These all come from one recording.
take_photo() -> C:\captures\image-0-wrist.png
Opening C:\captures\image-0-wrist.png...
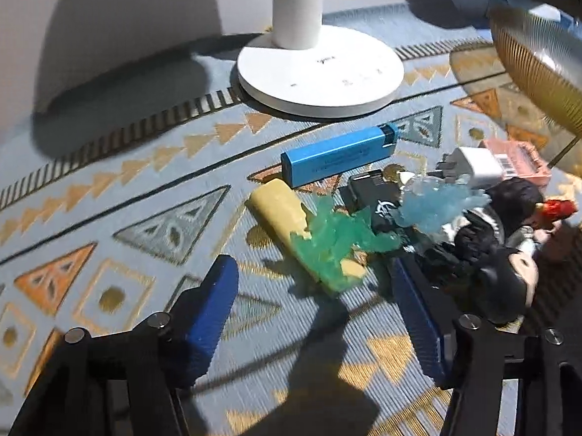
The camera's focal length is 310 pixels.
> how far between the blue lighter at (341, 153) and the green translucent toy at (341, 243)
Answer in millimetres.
That's roughly 62 millimetres.
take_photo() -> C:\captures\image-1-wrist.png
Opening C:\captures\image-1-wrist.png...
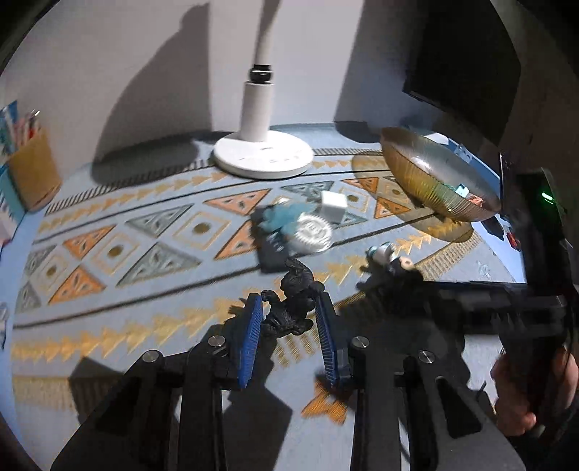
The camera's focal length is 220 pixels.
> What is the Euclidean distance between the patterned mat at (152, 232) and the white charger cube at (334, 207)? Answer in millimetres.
I'd say 194 millimetres.
